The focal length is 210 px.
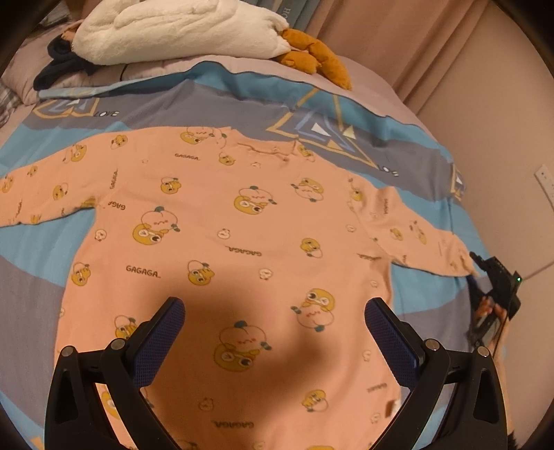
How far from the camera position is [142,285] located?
0.509 feet

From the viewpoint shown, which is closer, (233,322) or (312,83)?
(233,322)

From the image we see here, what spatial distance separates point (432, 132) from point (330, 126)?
1155 millimetres

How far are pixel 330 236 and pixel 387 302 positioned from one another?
0.354 feet

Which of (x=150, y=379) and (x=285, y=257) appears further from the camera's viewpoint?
(x=285, y=257)

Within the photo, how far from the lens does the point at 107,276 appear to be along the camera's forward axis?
0.14 m

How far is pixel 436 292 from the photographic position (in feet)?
0.88

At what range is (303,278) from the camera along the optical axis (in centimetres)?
21.1

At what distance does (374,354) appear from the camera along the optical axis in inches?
7.21

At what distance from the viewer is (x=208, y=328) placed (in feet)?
0.52

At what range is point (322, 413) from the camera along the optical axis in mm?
140

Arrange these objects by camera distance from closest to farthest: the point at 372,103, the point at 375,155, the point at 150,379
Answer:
the point at 150,379
the point at 375,155
the point at 372,103

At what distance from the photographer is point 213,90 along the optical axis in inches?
13.38

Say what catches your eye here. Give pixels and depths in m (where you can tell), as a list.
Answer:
- orange soft toy [311,58]: 0.447 m
- white plush blanket [180,31]

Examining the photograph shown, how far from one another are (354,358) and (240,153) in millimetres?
285

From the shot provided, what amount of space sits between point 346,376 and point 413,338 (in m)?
0.14

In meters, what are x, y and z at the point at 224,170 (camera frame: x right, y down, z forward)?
(-0.064, -0.084, 0.250)

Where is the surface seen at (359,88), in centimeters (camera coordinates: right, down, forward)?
(29.3, -52.5, 57.5)
